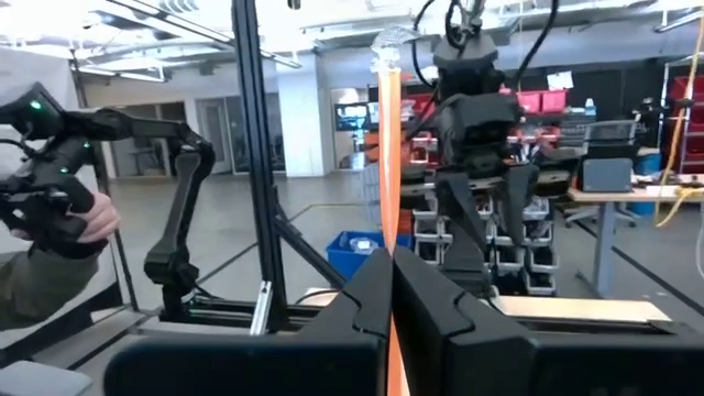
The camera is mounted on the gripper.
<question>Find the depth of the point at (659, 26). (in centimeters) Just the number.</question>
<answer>407.0</answer>
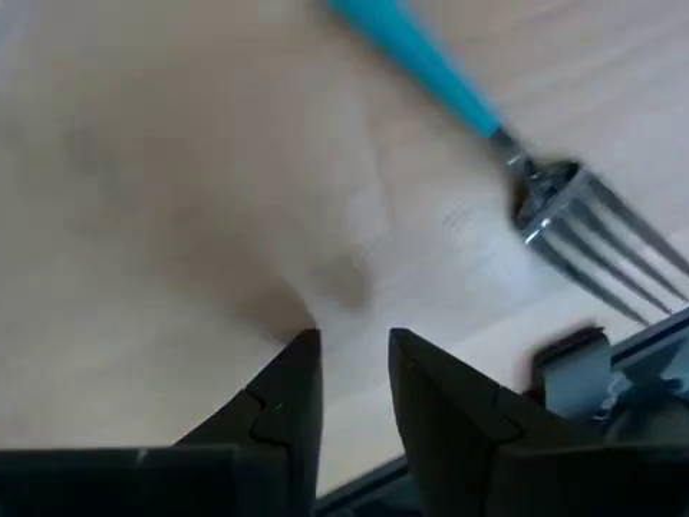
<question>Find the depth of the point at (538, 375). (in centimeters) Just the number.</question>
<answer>16.2</answer>
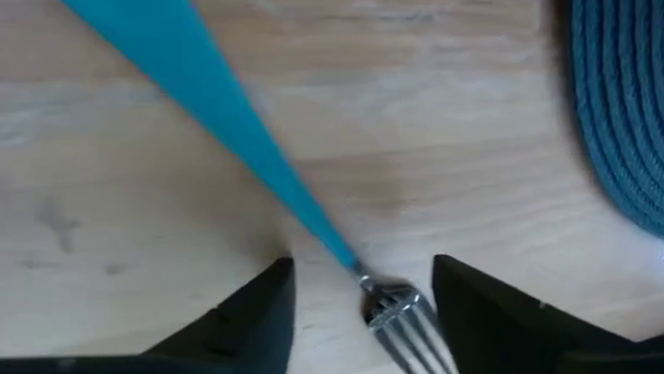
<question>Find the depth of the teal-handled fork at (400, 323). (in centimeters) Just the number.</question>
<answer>12.7</answer>
